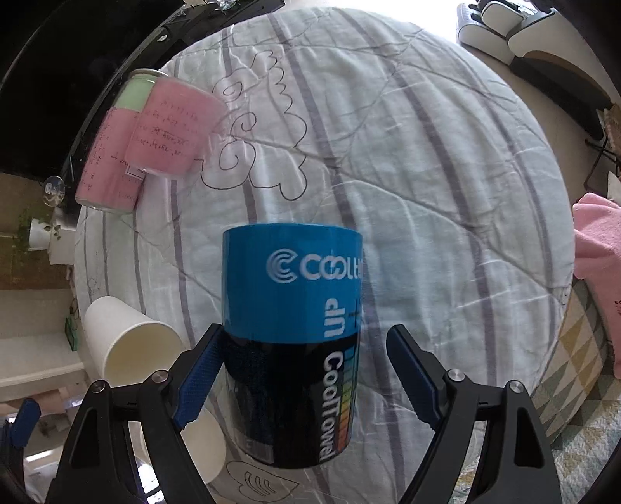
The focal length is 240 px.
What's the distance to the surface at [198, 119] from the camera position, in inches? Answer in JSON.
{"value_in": 5.2}
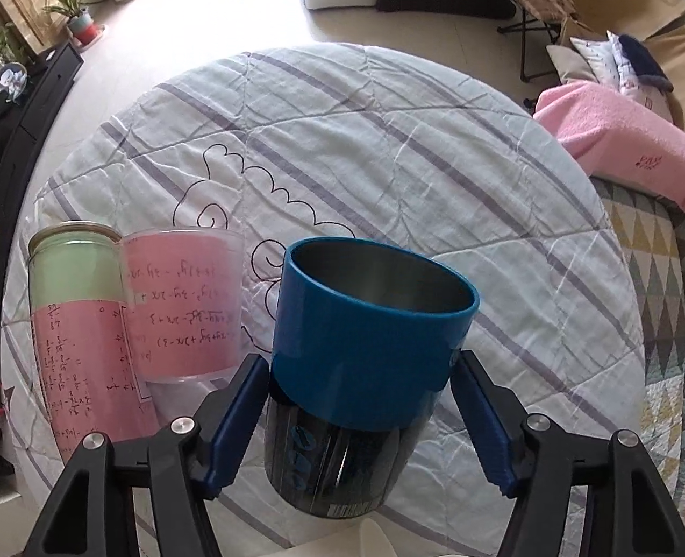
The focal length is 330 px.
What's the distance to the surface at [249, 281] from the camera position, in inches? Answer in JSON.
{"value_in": 7.5}
